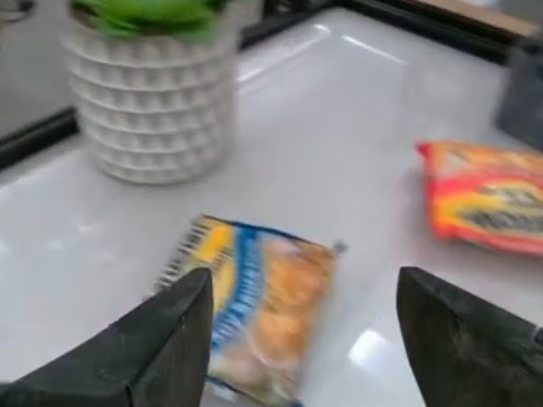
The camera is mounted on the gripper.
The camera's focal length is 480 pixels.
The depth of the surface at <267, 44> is 59 centimeters.
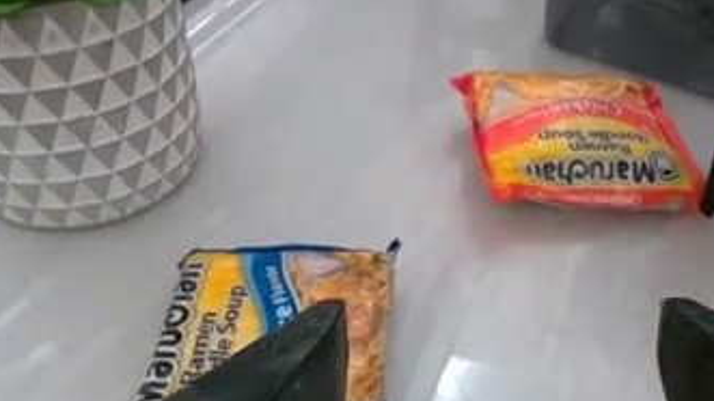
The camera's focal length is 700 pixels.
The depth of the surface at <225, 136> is 46 centimeters.
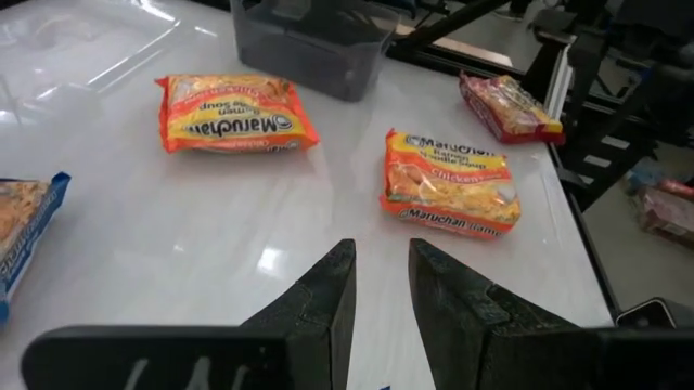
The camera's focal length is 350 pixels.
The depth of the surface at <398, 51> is 57 centimeters.
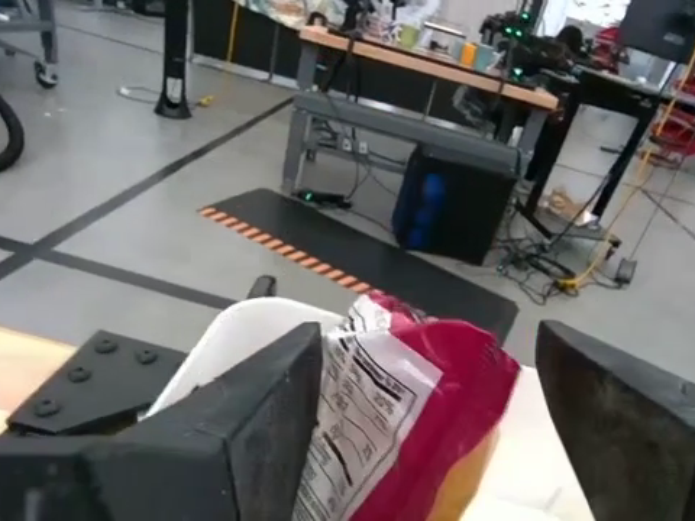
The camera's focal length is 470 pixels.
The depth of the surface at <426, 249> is 229 centimeters.
